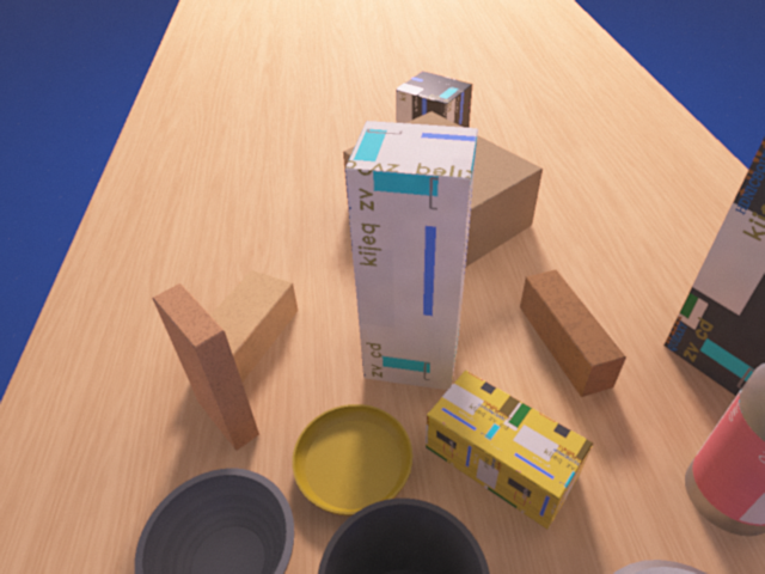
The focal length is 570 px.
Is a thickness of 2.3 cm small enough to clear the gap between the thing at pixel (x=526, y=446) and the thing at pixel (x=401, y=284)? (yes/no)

no

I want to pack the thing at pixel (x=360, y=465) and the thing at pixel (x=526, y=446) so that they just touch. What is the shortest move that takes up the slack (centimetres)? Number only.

1.0

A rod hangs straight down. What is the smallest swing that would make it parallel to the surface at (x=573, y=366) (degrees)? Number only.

0

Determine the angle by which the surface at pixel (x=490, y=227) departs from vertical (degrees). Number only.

0

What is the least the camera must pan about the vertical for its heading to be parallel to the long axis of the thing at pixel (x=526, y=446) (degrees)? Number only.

50

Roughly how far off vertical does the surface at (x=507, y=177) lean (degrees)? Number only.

90

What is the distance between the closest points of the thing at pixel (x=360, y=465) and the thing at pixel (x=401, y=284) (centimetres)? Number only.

3.0

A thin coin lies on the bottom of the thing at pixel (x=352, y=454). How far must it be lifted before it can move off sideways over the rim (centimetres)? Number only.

1.0

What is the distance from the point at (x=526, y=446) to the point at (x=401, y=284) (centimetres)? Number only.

12.1

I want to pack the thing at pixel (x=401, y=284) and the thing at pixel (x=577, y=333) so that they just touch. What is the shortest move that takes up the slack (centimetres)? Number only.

6.0

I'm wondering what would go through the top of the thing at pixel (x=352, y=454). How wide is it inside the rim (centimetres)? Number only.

7.4

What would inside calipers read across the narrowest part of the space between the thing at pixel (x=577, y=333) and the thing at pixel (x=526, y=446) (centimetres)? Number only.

5.6

